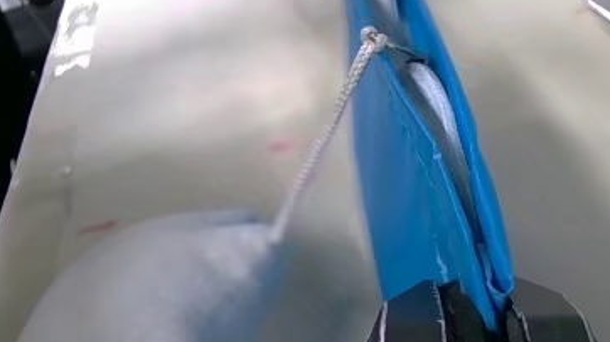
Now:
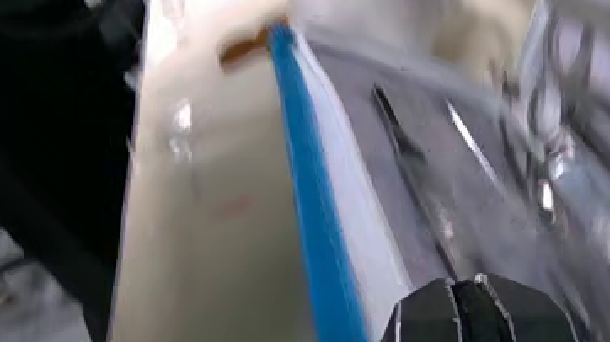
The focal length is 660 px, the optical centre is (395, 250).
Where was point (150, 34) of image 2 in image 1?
[53, 49]
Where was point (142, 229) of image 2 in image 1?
[10, 240]
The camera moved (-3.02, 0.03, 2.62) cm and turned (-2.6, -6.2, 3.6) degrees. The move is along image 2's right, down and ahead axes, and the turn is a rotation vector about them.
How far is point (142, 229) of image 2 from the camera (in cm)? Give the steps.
Same point in image 1: (10, 240)
Lens distortion: small
With the camera's turn undone = (10, 240) rotated by (2.6, 6.2, -3.6) degrees = (99, 232)
Shift in x = 99 - 142 = -43 px
Pixels from centre = 99 - 395 = -296 px
Depth = (focal length * move right - pixels from centre * move ahead) / shift = (660 * (-3.02) - (-296) * 2.62) / (-43) = (-1993.2 - (-775.52)) / (-43) = -1217.68 / (-43) = 28.3 cm
